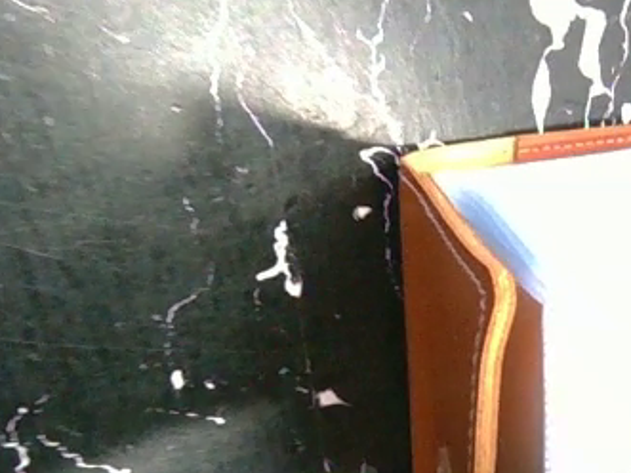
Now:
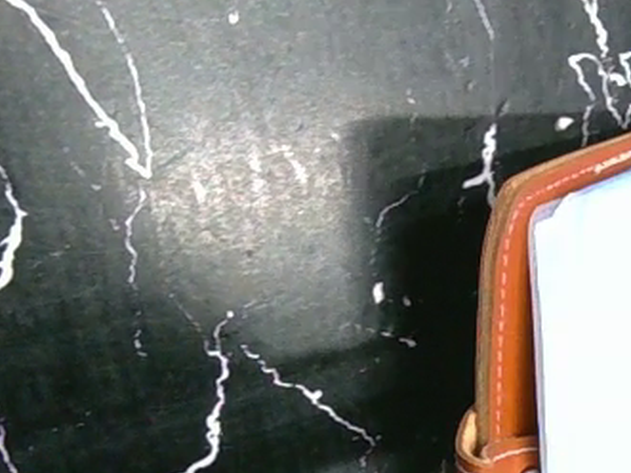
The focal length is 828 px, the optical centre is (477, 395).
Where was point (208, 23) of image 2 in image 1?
out of view
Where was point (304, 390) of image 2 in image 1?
[110, 469]
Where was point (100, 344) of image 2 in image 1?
out of view
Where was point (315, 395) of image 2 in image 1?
out of view
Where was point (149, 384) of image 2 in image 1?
out of view
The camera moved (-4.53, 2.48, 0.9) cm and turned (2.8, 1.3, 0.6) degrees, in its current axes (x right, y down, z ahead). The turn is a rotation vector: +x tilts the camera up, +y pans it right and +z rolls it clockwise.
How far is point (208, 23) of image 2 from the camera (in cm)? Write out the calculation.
Same point in image 1: out of view, so can't triangulate
Depth by eye: about 12.0 cm
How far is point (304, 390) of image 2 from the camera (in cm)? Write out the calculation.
Same point in image 1: (110, 469)
Lens distortion: small
With the camera's turn undone = (110, 469) rotated by (-2.8, -1.3, -0.6) degrees = (86, 515)
Parallax in x = 86 - 304 = -218 px
Pixels from centre = 86 - 477 = -391 px
Depth = (focal length * move right - pixels from centre * move ahead) / parallax = (828 * (-4.53) - (-391) * 0.9) / (-218) = (-3750.84 - (-351.9)) / (-218) = -3398.94 / (-218) = 15.6 cm
